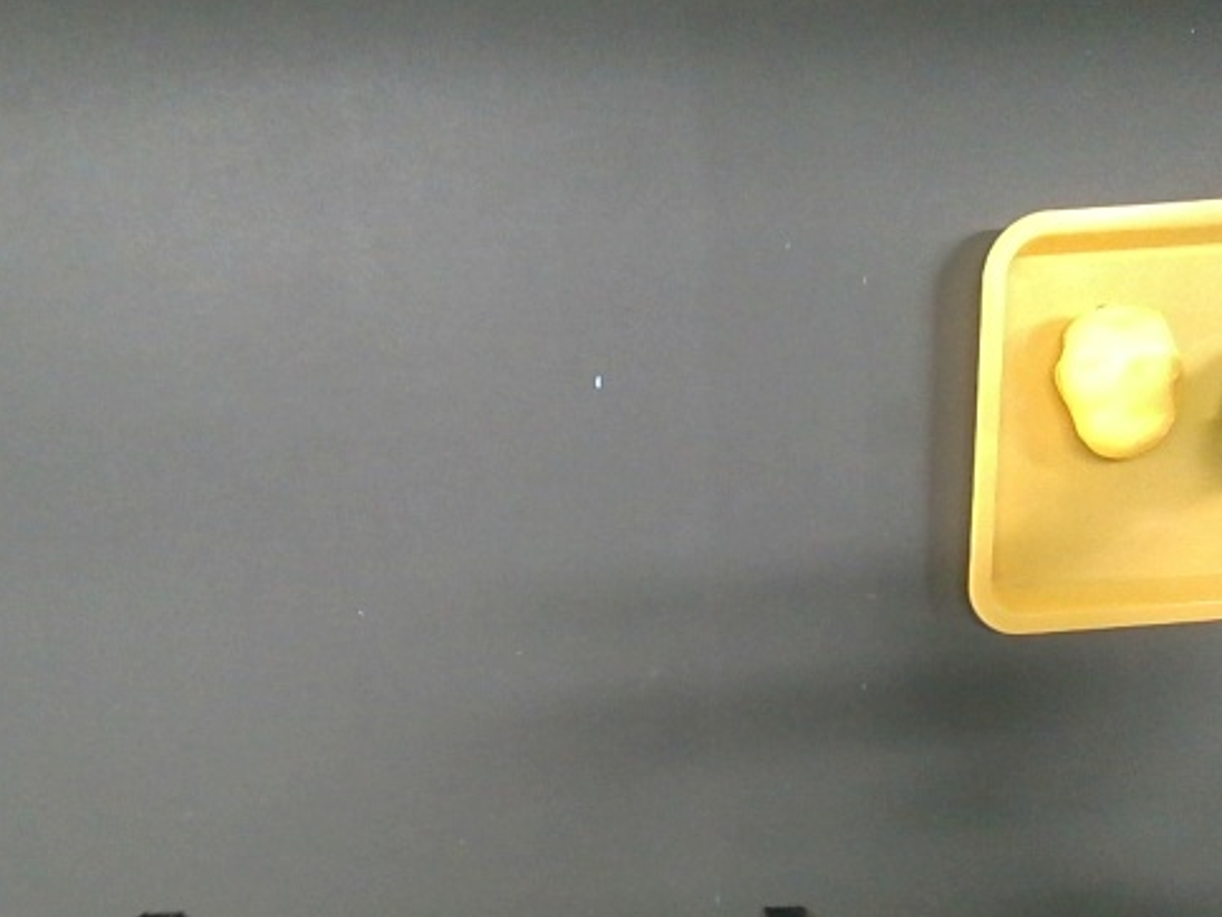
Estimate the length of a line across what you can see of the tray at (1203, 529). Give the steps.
Physical size ≈ 26.4 cm
Edge pixels: (1155, 205), (1155, 622)
Size in pixels = 622 - 205 = 417 px
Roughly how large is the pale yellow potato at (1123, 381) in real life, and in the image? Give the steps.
Physical size ≈ 9.1 cm
Edge pixels: (1093, 309), (1151, 446)
Size in pixels = sqrt((1151 - 1093)^2 + (446 - 309)^2) = 149 px
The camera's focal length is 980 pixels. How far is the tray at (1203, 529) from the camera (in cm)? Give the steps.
Depth = focal length * physical size / size in pixels = 980 * 26.4 / 417 = 62.0 cm
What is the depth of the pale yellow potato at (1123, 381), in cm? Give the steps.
Depth = focal length * physical size / size in pixels = 980 * 9.1 / 149 = 59.9 cm
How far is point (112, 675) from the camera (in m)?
0.672
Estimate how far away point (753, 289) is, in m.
0.615
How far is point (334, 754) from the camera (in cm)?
69.0
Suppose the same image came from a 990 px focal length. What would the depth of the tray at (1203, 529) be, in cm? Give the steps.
Depth = focal length * physical size / size in pixels = 990 * 26.4 / 417 = 62.7 cm
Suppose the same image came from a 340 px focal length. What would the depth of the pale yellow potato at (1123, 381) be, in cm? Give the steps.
Depth = focal length * physical size / size in pixels = 340 * 9.1 / 149 = 20.8 cm
